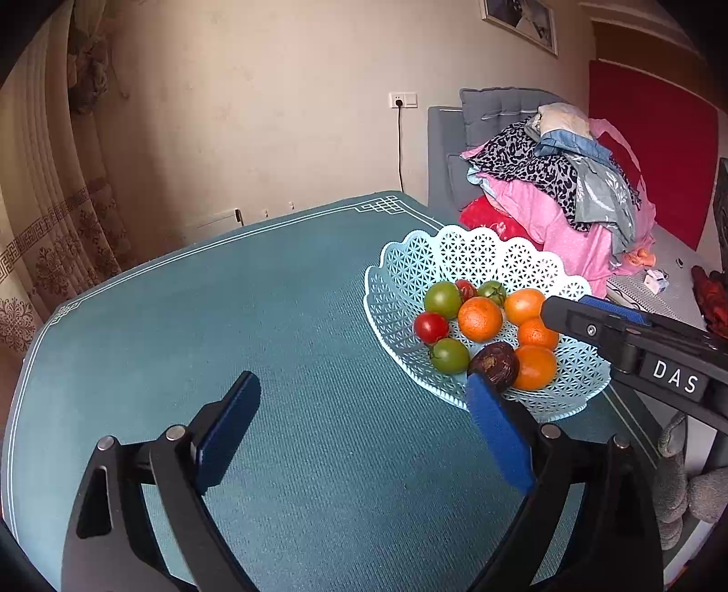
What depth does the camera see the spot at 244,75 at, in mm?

858 mm

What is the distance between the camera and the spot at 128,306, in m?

0.297 m

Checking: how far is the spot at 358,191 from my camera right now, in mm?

1450 mm

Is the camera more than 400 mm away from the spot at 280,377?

No

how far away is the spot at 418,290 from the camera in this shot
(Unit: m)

0.259 m

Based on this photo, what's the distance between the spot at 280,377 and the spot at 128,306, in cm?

28.2 cm

